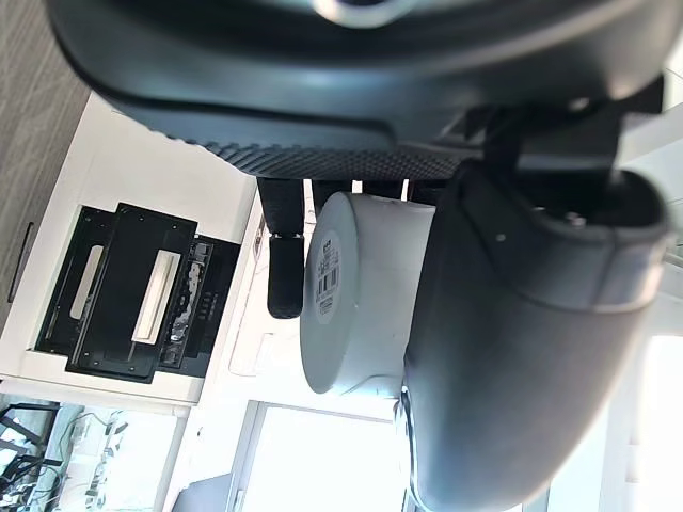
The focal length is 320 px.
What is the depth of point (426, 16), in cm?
3.8
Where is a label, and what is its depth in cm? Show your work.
Position in the image: (328, 261)
Endpoints: (327, 233), (327, 322)
Size in the image = 322 − 233 = 89 px
Real size ≈ 3.1 cm
Depth = focal length × real size / size in the image = 320 × 3.1 / 89 = 11.1 cm
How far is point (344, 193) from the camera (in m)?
0.101
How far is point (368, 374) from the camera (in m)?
0.085
